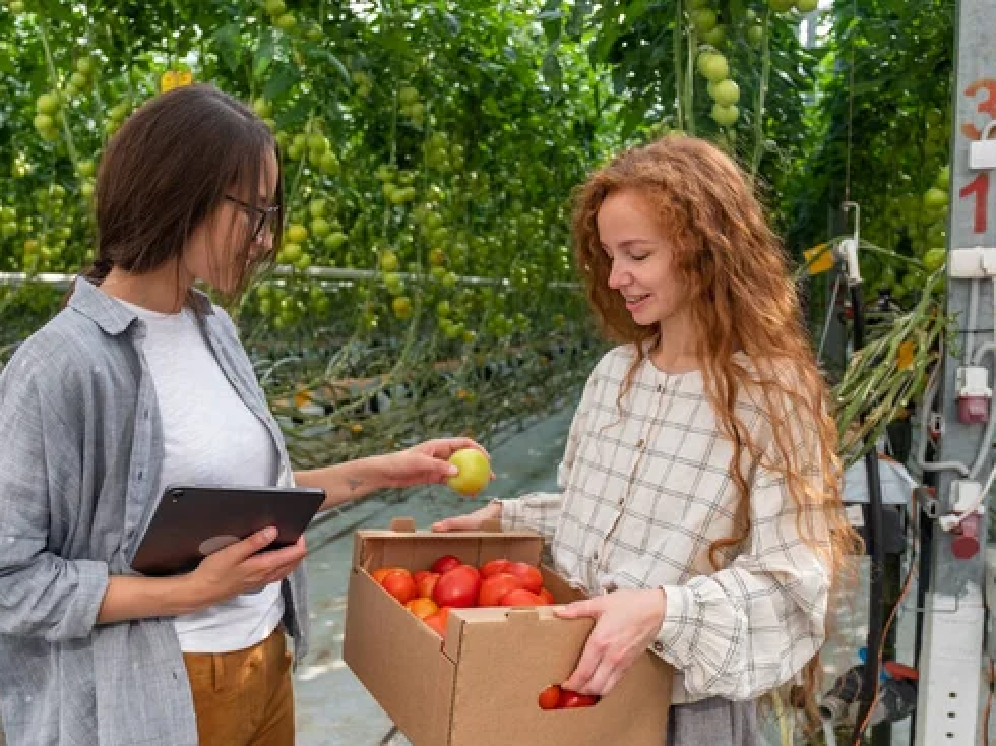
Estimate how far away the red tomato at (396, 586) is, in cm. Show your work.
Edges: (387, 572), (415, 596)
True size ≈ 5.5 cm
Size in pixels = √((415 − 387)² + (596 − 572)²) = 37 px
Focal length ≈ 1050 px
Depth = focal length × true size ÷ size in pixels = 1050 × 5.5 ÷ 37 = 156.1 cm
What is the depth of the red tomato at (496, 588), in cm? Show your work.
Edges: (511, 573), (479, 606)
True size ≈ 6.5 cm
Size in pixels = √((511 − 479)² + (606 − 573)²) = 46 px
Depth = focal length × true size ÷ size in pixels = 1050 × 6.5 ÷ 46 = 148.4 cm
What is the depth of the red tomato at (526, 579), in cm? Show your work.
Edges: (505, 569), (543, 583)
True size ≈ 5.8 cm
Size in pixels = √((543 − 505)² + (583 − 569)²) = 40 px
Depth = focal length × true size ÷ size in pixels = 1050 × 5.8 ÷ 40 = 152.2 cm
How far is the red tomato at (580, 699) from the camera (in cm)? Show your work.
Edges: (560, 693), (600, 700)
True size ≈ 4.7 cm
Size in pixels = √((600 − 560)² + (700 − 693)²) = 41 px
Depth = focal length × true size ÷ size in pixels = 1050 × 4.7 ÷ 41 = 120.4 cm
